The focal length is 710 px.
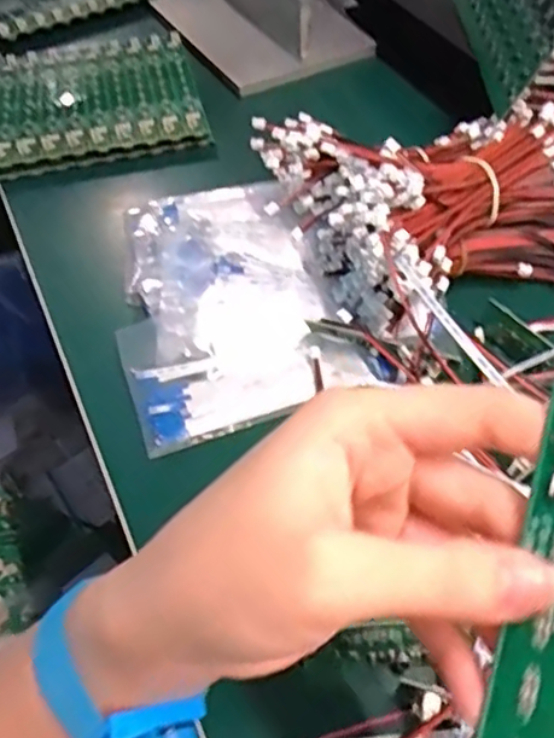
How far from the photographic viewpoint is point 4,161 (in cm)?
48.6

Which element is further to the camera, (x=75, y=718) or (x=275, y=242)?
(x=275, y=242)

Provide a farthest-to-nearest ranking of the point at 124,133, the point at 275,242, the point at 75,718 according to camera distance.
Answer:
the point at 124,133 > the point at 275,242 > the point at 75,718

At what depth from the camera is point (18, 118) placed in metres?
0.525

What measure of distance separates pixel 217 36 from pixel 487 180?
328 millimetres

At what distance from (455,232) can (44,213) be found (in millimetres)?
298

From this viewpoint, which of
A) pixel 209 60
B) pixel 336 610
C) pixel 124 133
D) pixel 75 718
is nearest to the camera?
pixel 336 610

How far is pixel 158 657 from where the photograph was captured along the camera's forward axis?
0.182 meters

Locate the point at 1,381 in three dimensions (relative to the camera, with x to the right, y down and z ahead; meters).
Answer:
(-0.286, 0.012, 0.741)

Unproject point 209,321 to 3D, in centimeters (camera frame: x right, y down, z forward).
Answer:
(-3.7, -2.6, 38.9)

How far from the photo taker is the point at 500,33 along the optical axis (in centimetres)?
45.2

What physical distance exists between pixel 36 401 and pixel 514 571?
2.210ft

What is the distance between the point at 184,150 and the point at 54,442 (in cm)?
34.2

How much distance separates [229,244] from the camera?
1.338ft

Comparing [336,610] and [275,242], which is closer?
[336,610]

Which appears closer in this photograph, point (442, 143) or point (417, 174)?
point (417, 174)

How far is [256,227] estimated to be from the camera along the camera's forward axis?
1.369 feet

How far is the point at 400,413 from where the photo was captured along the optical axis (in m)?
0.172

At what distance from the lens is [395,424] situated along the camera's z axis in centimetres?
17.1

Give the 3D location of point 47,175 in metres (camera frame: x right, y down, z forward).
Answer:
(-0.163, -0.137, 0.500)

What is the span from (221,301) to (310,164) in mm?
89

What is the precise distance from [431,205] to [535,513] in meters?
0.228

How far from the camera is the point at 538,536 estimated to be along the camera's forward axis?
0.162 metres
